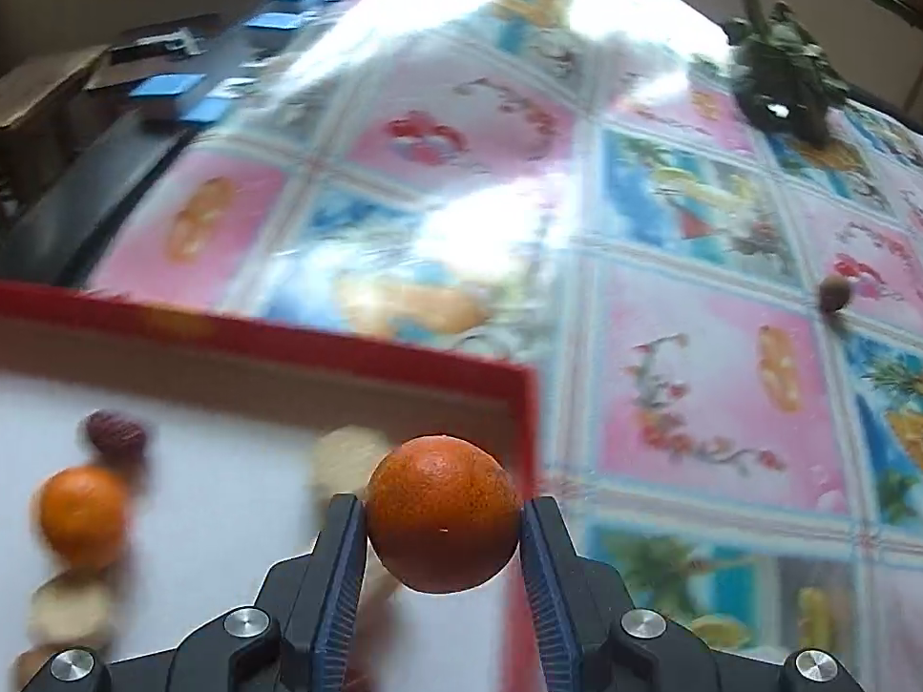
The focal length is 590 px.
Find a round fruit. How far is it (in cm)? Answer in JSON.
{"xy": [445, 508], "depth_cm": 11.0}
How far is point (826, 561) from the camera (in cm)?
20.2
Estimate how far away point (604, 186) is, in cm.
33.4
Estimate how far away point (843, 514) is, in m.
0.216
